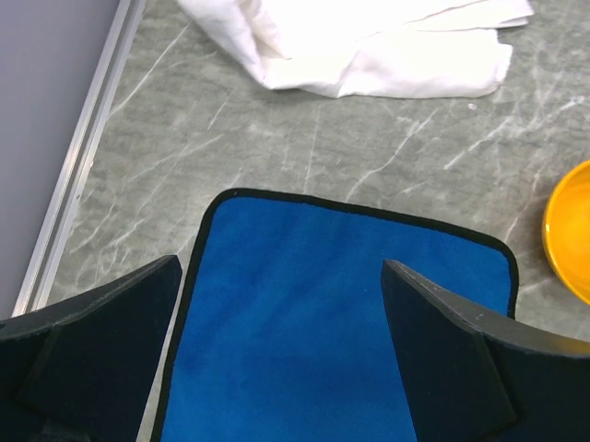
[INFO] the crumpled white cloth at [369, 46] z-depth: 12.3 inches
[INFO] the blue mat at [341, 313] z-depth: 12.0 inches
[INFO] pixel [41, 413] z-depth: 2.8 inches
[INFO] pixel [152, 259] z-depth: 12.3 inches
